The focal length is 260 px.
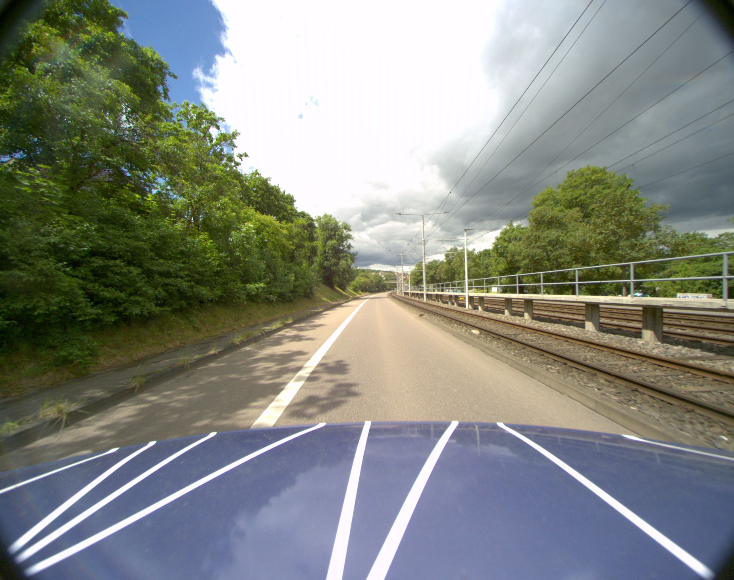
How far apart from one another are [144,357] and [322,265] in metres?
43.2

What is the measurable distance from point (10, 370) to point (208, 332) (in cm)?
459

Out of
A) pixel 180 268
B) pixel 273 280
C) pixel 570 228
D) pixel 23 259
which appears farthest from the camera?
pixel 570 228

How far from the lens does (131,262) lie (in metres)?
6.68

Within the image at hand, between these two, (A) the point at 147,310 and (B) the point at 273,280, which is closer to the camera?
(A) the point at 147,310

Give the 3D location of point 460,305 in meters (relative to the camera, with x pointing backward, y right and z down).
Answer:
(-21.94, 7.80, 1.06)

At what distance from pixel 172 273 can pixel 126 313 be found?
194 cm

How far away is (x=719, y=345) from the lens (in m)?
5.93

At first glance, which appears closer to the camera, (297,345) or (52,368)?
(52,368)

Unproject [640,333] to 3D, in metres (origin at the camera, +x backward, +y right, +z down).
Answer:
(-7.70, 8.13, 1.20)

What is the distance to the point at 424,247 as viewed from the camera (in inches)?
1252

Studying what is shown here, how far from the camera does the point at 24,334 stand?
490cm

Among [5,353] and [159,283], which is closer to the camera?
[5,353]

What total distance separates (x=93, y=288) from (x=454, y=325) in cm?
1129

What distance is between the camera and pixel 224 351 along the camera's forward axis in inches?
272

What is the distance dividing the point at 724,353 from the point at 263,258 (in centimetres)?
1868

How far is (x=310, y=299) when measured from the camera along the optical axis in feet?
84.0

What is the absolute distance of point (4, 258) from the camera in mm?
4037

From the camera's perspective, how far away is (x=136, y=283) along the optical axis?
6382mm

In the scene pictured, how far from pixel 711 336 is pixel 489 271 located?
66401mm

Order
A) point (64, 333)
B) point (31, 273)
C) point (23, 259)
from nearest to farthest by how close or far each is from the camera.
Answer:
point (31, 273) < point (23, 259) < point (64, 333)

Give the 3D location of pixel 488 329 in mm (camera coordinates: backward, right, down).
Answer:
(-10145, 4723, 1426)

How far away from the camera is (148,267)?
7.32 meters
